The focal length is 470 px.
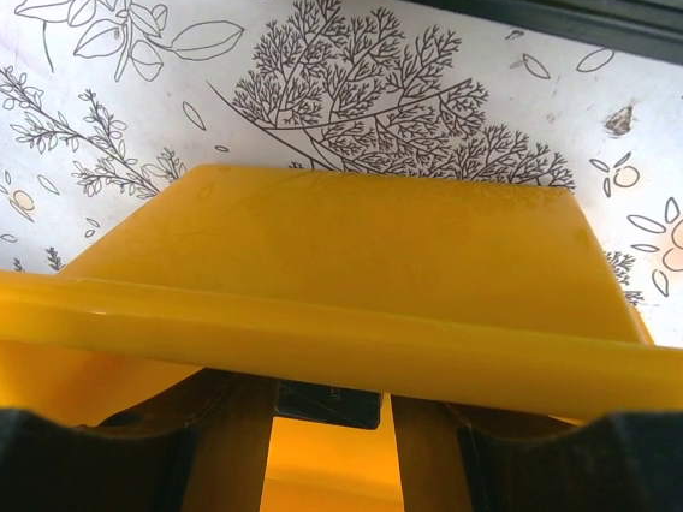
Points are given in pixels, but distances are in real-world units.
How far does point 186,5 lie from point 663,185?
0.407 ft

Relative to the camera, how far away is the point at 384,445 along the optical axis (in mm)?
172

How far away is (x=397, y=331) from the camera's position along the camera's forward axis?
61 mm

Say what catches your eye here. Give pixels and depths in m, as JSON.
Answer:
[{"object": "rack wall", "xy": [361, 338], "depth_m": 0.061}, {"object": "black credit card", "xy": [327, 404], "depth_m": 0.156}]

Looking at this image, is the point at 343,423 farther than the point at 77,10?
Yes

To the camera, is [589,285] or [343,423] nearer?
[589,285]

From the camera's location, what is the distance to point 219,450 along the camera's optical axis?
0.249ft

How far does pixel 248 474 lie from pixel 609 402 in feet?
0.237

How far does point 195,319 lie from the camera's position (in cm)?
6.2

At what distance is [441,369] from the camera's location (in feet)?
0.199

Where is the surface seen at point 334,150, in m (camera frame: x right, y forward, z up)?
(-0.002, 0.127, 0.028)

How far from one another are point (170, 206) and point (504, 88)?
0.082m

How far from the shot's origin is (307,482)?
183mm

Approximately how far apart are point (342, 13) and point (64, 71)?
0.081m

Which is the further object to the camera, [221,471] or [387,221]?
[387,221]

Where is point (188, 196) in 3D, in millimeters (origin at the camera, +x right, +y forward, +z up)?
(-37, 114, 14)

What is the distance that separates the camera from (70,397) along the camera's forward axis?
91 millimetres

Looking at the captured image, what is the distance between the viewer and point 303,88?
4.74 inches
